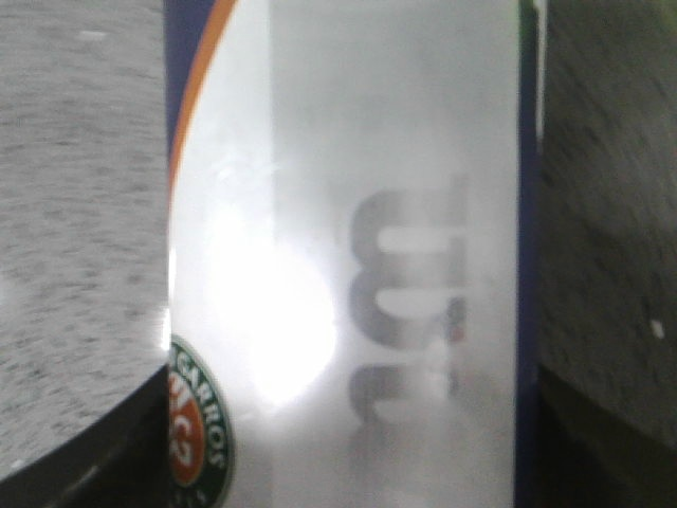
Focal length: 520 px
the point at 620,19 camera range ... 156 millimeters
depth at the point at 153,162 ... 186 millimeters
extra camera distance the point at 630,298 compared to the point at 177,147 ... 81 millimeters
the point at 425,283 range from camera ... 73 millimeters
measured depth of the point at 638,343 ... 159 millimeters
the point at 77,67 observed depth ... 190 millimeters
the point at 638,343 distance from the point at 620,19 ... 97 millimeters
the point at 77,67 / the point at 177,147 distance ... 141 millimeters
